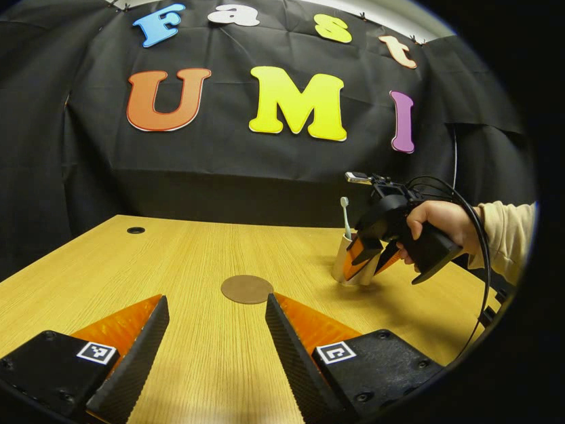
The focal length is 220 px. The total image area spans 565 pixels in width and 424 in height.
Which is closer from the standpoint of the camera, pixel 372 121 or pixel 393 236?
pixel 393 236

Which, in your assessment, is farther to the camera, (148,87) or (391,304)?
(148,87)

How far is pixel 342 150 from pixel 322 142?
0.275 ft

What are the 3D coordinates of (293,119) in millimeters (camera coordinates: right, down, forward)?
(52, -335, 649)

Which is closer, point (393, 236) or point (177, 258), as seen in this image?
point (393, 236)

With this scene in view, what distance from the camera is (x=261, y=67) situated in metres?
0.58

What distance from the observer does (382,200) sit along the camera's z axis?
10.93 inches

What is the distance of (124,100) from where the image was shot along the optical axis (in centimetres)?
47.2

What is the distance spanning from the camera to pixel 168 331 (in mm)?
199

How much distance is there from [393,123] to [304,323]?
89.3 centimetres

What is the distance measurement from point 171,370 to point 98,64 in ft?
3.19

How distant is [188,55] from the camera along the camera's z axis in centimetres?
51.6

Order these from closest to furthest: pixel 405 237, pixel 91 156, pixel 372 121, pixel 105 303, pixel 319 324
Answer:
pixel 319 324
pixel 105 303
pixel 405 237
pixel 91 156
pixel 372 121

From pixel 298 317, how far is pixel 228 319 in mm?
180

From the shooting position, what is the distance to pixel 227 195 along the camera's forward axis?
25.29 inches

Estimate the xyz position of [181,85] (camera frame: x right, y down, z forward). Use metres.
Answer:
(-0.289, -0.472, 0.530)

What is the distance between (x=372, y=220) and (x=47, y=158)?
86.3 cm

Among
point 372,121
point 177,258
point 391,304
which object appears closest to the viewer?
point 391,304

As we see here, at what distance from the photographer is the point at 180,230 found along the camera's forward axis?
0.53 m

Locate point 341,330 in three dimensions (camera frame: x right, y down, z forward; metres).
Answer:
(0.038, 0.073, 0.103)

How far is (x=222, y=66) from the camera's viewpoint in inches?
21.93

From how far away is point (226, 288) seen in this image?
1.060 ft

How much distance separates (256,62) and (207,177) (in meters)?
0.49
